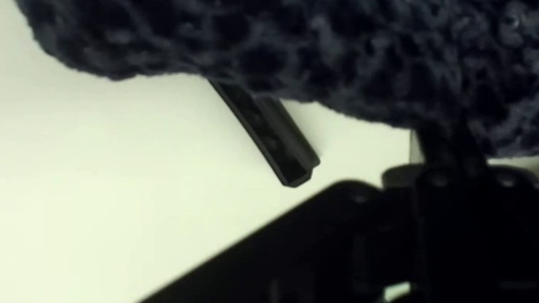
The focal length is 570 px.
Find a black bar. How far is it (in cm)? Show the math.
Pixel: (266, 132)
Opposite edges: (249, 136), (286, 110)
Size in pixels = √((286 − 249)² + (136 − 110)²) = 45 px
True size ≈ 2.1 cm
Depth = focal length × true size / size in pixels = 570 × 2.1 / 45 = 26.6 cm
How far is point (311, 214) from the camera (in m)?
0.113
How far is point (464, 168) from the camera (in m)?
0.133
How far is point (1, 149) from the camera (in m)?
0.260
